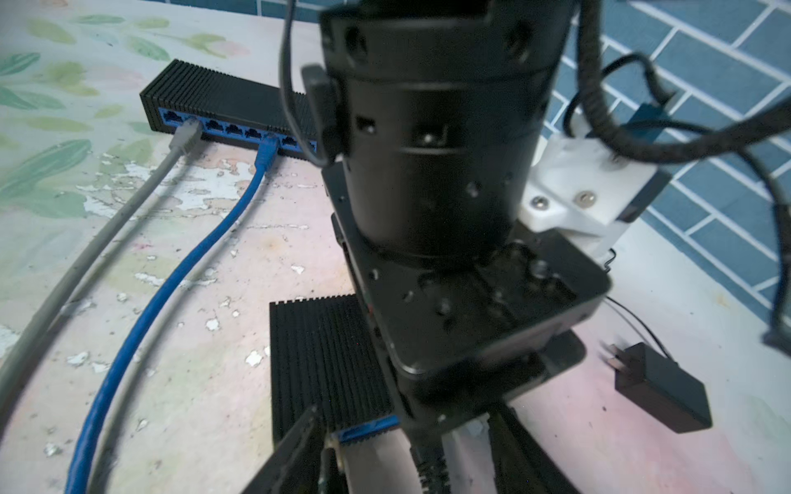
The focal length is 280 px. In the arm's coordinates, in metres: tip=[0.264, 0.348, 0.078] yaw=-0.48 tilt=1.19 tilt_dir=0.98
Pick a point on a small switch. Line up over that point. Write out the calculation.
Small switch: at (326, 355)
Going straight down, the gripper lands at: (399, 418)
Gap right in the image ~ -0.026 m
Gap up in the image ~ 0.031 m
Image right, in the arm's axes = (cos(yaw), sin(yaw)) = (cos(-0.48), sin(-0.48)) = (0.887, -0.462)
Image up, in the arm's axes = (-sin(yaw), cos(yaw)) = (0.462, 0.887)
Move = gap right * image right + gap up * image up = -0.026 * (0.887, -0.462) + 0.031 * (0.462, 0.887) = (-0.009, 0.040) m
Goal = tip + move = (0.264, 0.348) + (-0.009, 0.040) = (0.255, 0.388) m
Distance to move = sqrt((-0.009)**2 + 0.040**2) = 0.041 m
Lined up before moving (within 0.02 m)? 0.041 >= 0.02, so no
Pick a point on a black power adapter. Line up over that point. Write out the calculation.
Black power adapter: at (663, 393)
Going straight down, the gripper lands at: (399, 418)
Gap right in the image ~ 0.201 m
Gap up in the image ~ 0.032 m
Image right, in the arm's axes = (cos(yaw), sin(yaw)) = (cos(-0.48), sin(-0.48)) = (0.887, -0.462)
Image up, in the arm's axes = (-sin(yaw), cos(yaw)) = (0.462, 0.887)
Move = gap right * image right + gap up * image up = 0.201 * (0.887, -0.462) + 0.032 * (0.462, 0.887) = (0.193, -0.064) m
Goal = tip + move = (0.264, 0.348) + (0.193, -0.064) = (0.457, 0.284) m
Distance to move = sqrt(0.193**2 + (-0.064)**2) = 0.203 m
Lined up before moving (within 0.02 m)? 0.203 >= 0.02, so no
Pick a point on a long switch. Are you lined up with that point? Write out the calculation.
Long switch: at (223, 92)
Going straight down, the gripper lands at: (399, 418)
Gap right in the image ~ -0.148 m
Gap up in the image ~ 0.239 m
Image right, in the arm's axes = (cos(yaw), sin(yaw)) = (cos(-0.48), sin(-0.48)) = (0.887, -0.462)
Image up, in the arm's axes = (-sin(yaw), cos(yaw)) = (0.462, 0.887)
Move = gap right * image right + gap up * image up = -0.148 * (0.887, -0.462) + 0.239 * (0.462, 0.887) = (-0.021, 0.280) m
Goal = tip + move = (0.264, 0.348) + (-0.021, 0.280) = (0.243, 0.628) m
Distance to move = sqrt((-0.021)**2 + 0.280**2) = 0.281 m
Lined up (within 0.02 m)? 0.281 >= 0.02, so no
